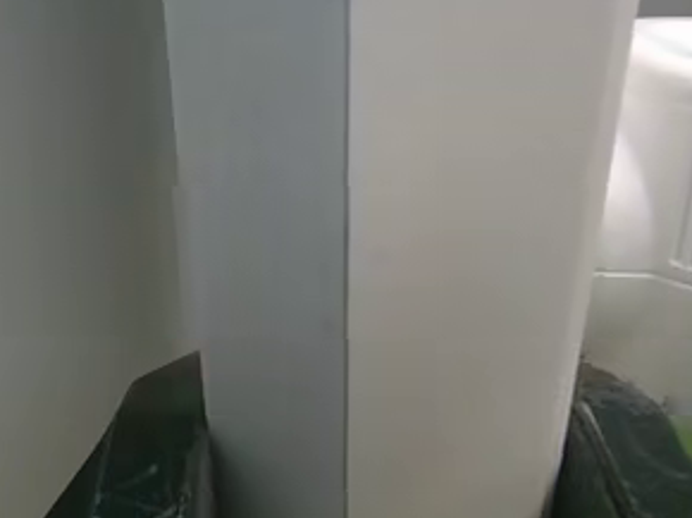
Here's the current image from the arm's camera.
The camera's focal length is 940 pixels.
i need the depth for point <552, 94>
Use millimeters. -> 63
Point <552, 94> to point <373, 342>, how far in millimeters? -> 20
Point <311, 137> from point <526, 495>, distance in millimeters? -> 34
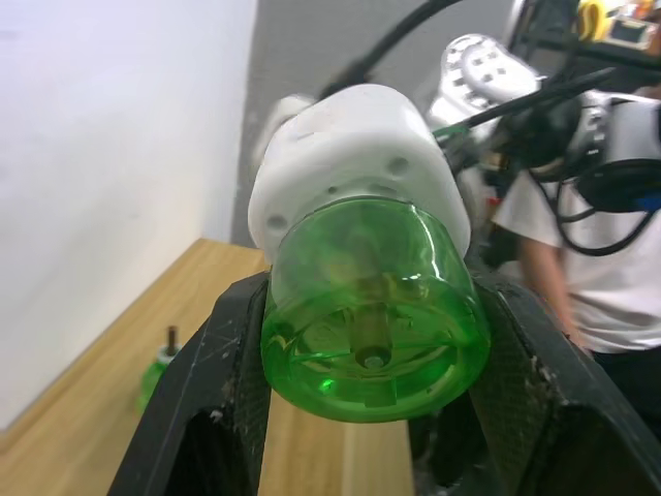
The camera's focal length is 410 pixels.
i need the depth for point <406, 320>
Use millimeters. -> 69
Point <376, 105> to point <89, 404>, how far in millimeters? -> 320
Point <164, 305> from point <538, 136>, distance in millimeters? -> 383
